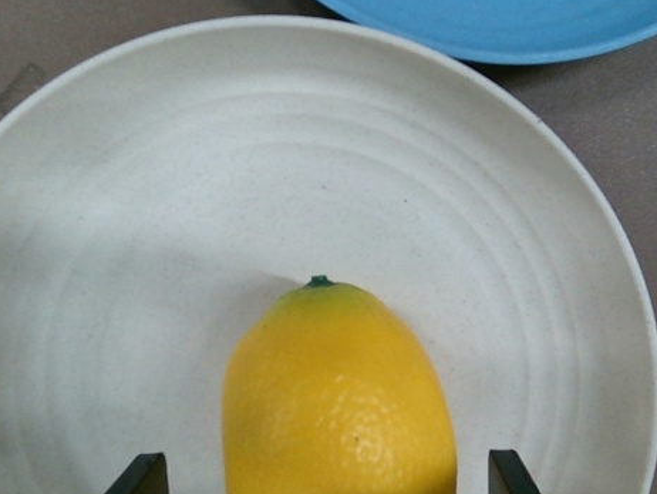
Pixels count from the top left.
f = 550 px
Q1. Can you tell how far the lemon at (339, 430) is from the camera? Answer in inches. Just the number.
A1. 5.0

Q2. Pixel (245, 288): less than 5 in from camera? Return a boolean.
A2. False

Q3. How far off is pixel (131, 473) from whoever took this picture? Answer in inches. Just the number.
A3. 5.4

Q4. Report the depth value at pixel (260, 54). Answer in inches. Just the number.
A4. 6.2

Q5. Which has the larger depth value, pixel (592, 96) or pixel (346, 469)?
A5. pixel (592, 96)

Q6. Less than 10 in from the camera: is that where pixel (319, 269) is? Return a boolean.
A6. True

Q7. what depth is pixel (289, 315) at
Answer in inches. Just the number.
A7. 5.8

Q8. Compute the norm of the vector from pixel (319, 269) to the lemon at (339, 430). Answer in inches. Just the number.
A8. 2.6

